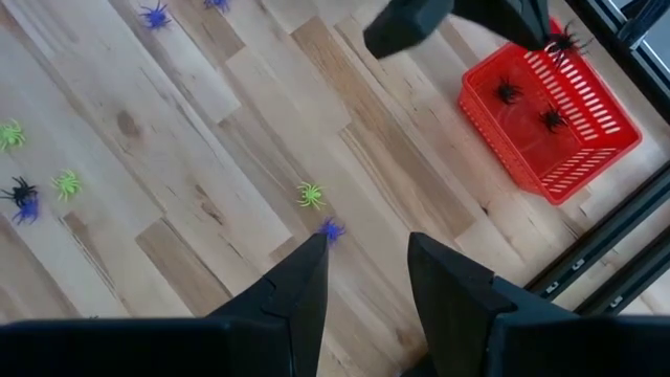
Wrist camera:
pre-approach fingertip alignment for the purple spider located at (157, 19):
21.3 cm left; 10.0 cm up
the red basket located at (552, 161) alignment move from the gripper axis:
22.4 cm right; 4.8 cm down
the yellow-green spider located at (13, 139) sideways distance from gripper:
35.7 cm left
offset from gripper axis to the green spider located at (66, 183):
30.1 cm left; 6.4 cm down
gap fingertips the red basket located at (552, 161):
35.2 cm
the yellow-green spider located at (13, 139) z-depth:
35.5 cm
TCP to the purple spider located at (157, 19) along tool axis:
31.5 cm
